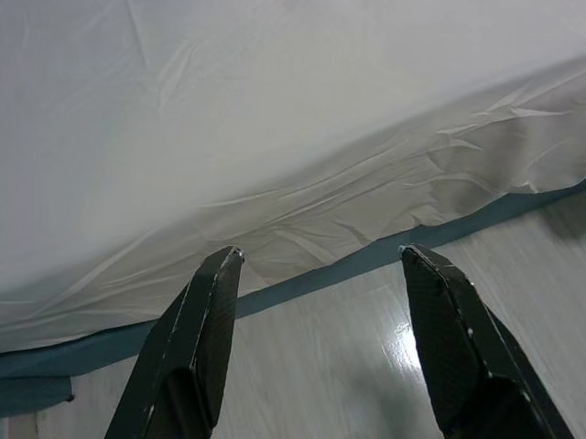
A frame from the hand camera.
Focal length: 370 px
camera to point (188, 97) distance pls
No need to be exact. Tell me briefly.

About 16 inches from the camera.

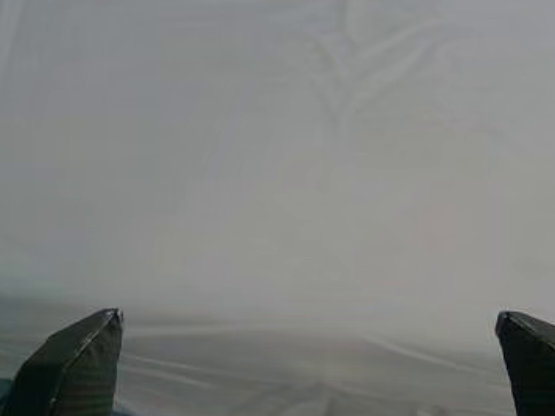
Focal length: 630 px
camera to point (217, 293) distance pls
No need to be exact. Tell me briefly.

About 12 inches from the camera.

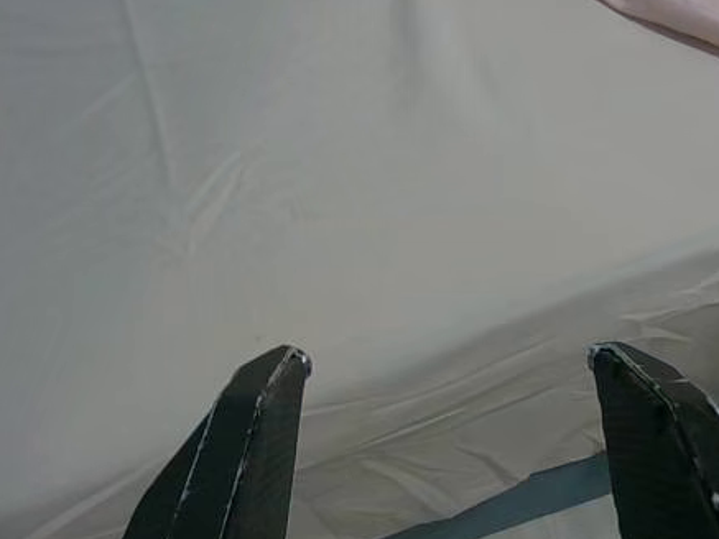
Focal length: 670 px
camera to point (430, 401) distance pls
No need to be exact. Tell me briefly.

About 16 inches from the camera.

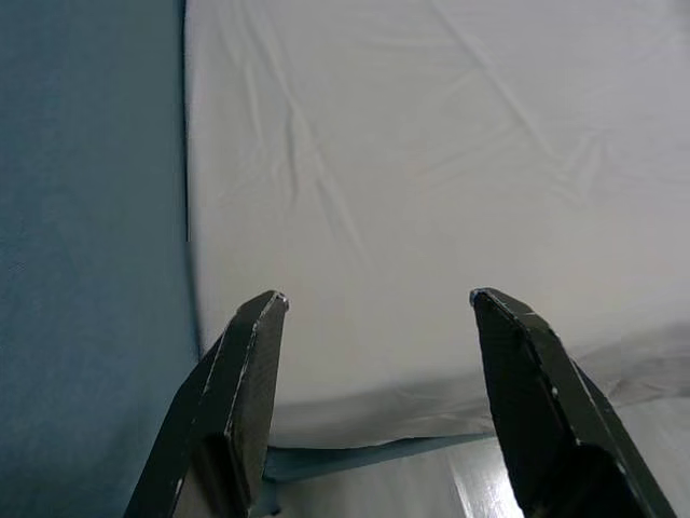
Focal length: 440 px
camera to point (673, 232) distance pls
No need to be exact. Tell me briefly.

About 15 inches from the camera.

